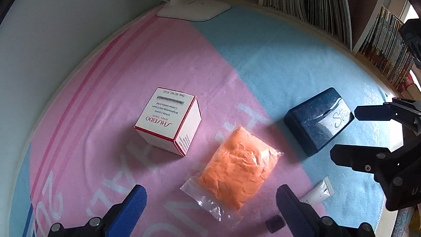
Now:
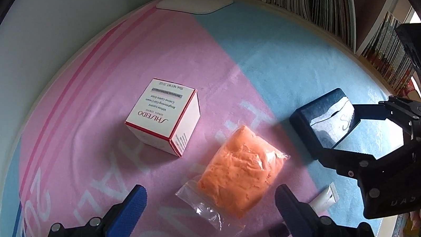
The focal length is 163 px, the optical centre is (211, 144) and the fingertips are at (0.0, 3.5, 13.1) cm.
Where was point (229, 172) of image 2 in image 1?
[227, 168]
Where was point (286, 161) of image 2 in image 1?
[280, 157]
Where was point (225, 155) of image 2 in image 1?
[223, 153]
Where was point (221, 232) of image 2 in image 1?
[222, 223]
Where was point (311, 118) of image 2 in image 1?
[303, 117]
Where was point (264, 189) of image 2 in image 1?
[259, 183]
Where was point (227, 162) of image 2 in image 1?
[224, 159]
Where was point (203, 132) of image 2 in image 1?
[204, 134]
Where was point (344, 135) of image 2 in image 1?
[338, 132]
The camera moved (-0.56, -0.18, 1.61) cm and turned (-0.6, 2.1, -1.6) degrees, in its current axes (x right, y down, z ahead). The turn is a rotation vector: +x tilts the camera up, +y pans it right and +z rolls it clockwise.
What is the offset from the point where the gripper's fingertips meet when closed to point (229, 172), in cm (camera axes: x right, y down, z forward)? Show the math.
Match in image 1: (227, 168)
Lens distortion: too large to triangulate
Estimated depth ≈ 11.3 cm
Right of the camera = (x - centre x) × depth / focal length = (229 - 211) × 11.3 / 163 = 1.2 cm
Down from the camera = (y - centre y) × depth / focal length = (172 - 144) × 11.3 / 163 = 1.9 cm
From the fingertips = (right, down, depth) - fingertips = (1.2, 1.9, 11.3) - (0.0, 3.5, 13.1) = (1.2, -1.6, -1.8) cm
Between the fingers? no
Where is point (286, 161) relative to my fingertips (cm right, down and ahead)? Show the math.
Match in image 1: (280, 157)
Lens distortion: too large to triangulate
Estimated depth ≈ 13.6 cm
Right of the camera ≈ 6.8 cm
Down from the camera ≈ 1.5 cm
From the fingertips = (right, down, depth) - fingertips = (6.8, 1.5, 13.6) - (0.0, 3.5, 13.1) = (6.8, -2.0, 0.5) cm
Between the fingers? no
